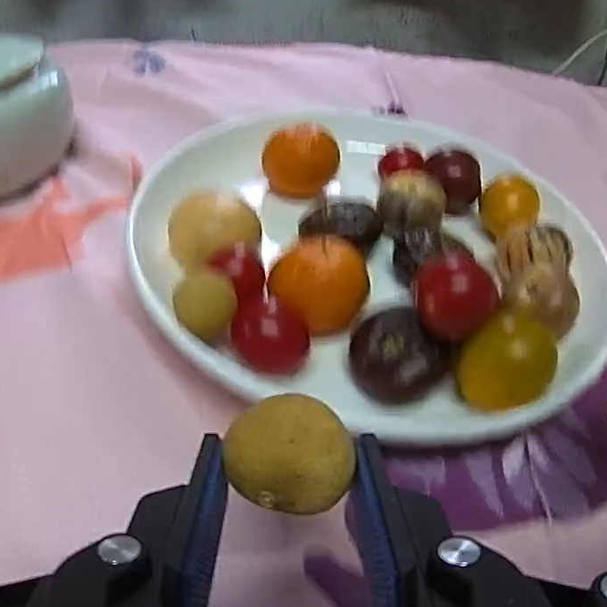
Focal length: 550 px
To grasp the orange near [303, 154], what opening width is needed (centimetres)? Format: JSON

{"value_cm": 4.5}

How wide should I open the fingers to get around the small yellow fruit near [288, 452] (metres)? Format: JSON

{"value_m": 0.028}

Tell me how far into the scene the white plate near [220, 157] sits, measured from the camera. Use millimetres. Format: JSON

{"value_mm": 317}

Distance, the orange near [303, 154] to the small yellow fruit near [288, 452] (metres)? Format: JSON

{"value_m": 0.226}

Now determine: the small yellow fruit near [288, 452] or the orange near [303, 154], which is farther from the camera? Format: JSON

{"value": "orange"}

